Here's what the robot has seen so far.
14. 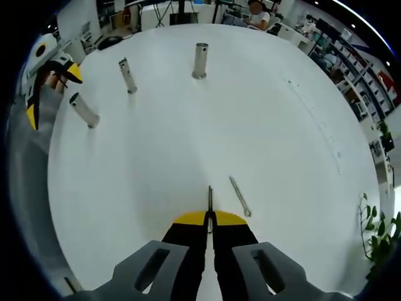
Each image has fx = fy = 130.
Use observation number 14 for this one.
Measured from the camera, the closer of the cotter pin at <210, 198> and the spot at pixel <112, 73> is the cotter pin at <210, 198>.
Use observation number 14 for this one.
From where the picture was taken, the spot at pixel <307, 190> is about 158 mm away.
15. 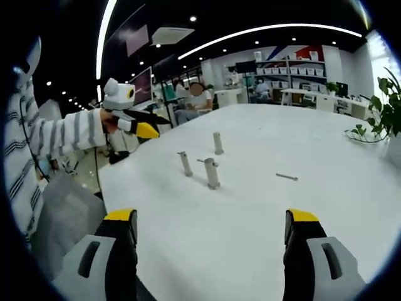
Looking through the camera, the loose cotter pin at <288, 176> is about 248 mm away.
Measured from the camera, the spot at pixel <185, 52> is 4007 mm away.
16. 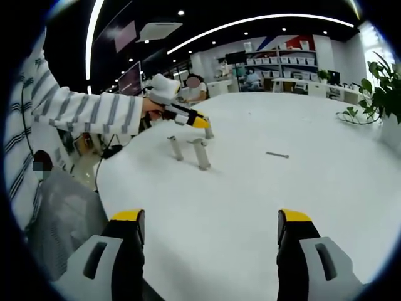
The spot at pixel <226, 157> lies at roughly 296 mm from the camera.
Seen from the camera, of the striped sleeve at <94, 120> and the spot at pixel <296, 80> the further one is the spot at pixel <296, 80>.
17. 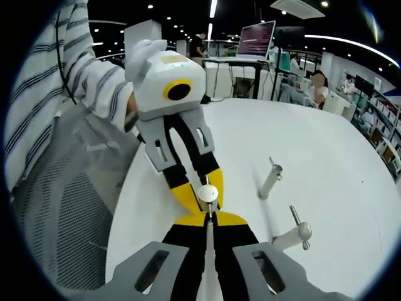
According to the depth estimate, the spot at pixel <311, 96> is 1413 mm from the camera.
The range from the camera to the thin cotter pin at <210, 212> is 118 mm.
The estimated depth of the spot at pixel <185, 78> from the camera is 98 mm.
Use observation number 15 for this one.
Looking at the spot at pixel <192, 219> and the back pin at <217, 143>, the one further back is the back pin at <217, 143>.
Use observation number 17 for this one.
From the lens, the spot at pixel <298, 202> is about 168 mm away.
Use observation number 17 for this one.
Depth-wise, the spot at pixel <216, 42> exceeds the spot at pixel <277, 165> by 3589 mm.
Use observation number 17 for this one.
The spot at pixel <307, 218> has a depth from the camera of 145 mm.
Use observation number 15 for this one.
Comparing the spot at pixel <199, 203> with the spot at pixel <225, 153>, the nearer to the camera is the spot at pixel <199, 203>.
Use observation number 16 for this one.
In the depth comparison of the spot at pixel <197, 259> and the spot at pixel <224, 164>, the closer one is the spot at pixel <197, 259>.
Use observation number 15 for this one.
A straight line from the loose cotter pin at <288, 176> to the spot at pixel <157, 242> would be 285 mm long.
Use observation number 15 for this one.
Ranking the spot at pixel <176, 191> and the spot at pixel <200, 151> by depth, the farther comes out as the spot at pixel <200, 151>.
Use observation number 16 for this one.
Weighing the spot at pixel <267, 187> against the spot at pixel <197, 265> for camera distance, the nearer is the spot at pixel <197, 265>.
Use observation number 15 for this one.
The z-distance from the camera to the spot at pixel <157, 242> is 172 mm.
